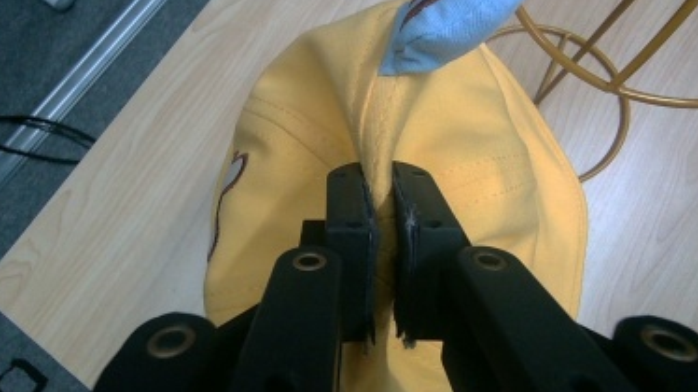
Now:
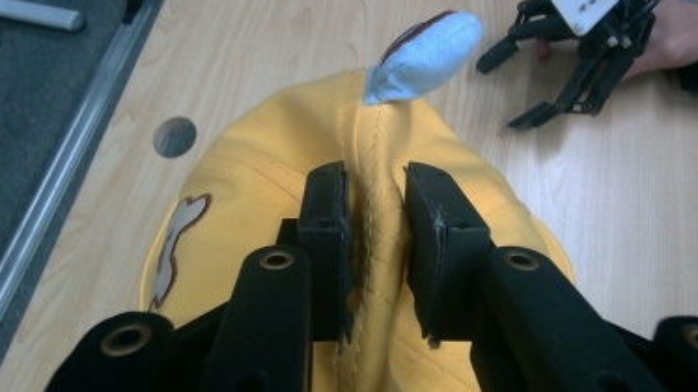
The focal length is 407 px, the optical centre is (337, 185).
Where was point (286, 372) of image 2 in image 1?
on the gripper
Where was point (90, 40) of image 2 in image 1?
out of view
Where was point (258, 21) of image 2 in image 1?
out of view
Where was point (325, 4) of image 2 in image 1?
out of view
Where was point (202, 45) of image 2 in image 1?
out of view
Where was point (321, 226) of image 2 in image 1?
on the gripper
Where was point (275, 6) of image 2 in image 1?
out of view
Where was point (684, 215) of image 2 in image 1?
out of view
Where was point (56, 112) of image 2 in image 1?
out of view
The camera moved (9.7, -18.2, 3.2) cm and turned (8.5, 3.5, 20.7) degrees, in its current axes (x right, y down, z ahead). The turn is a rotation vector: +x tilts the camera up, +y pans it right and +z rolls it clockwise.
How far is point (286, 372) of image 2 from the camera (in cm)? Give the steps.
Same point in image 1: it moves with the camera, so can't triangulate
Depth by eye ≈ 5.0 cm
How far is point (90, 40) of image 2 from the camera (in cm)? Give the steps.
Same point in image 1: out of view, so can't triangulate
Depth by eye ≈ 131.5 cm
